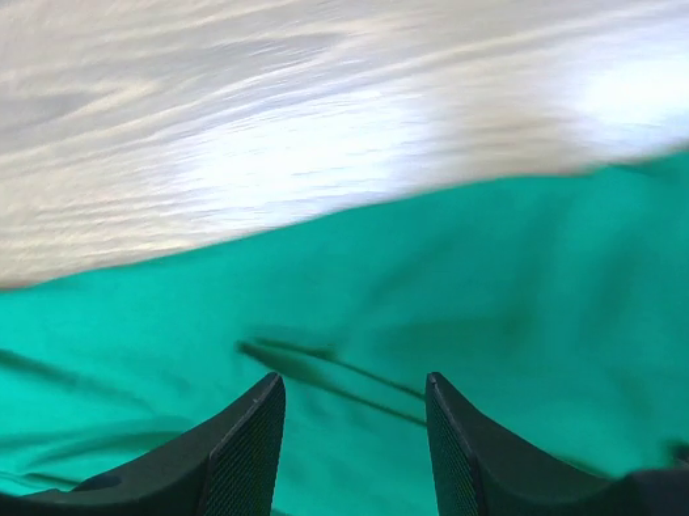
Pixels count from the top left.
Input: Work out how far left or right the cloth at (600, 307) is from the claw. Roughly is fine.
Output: 8 cm right
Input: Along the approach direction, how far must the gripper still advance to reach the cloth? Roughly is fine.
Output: Around 3 cm
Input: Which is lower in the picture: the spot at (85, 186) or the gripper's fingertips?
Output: The gripper's fingertips
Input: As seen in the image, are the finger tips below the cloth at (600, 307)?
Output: Yes
